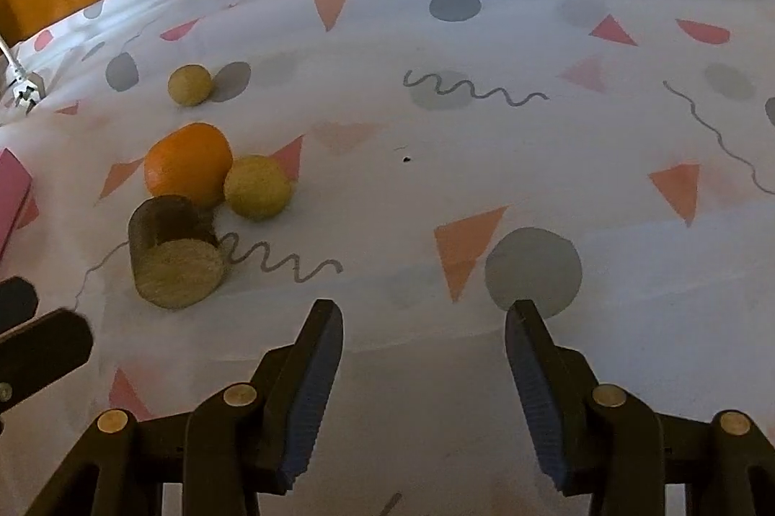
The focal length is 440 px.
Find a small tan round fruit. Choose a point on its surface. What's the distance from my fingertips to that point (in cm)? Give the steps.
Where the fingertips would meet: pixel (425, 314), depth ~ 12.9 cm
Small tan round fruit: pixel (258, 187), depth ~ 16.0 cm
Forward = object depth - fingertip depth = 16.0 - 12.9 = 3.1 cm
Right of the fingertips ~ -6.3 cm
Down from the fingertips ~ -3.8 cm
Straight-line distance = sqrt(forward**2 + right**2 + down**2) = sqrt(3.1**2 + (-6.3)**2 + (-3.8)**2) = 8.0 cm
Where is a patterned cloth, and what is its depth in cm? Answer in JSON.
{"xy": [650, 122], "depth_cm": 17.2}
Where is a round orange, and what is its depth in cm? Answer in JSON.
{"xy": [189, 161], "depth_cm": 16.0}
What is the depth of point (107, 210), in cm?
18.5
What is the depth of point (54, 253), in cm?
17.0
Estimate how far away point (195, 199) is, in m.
0.163
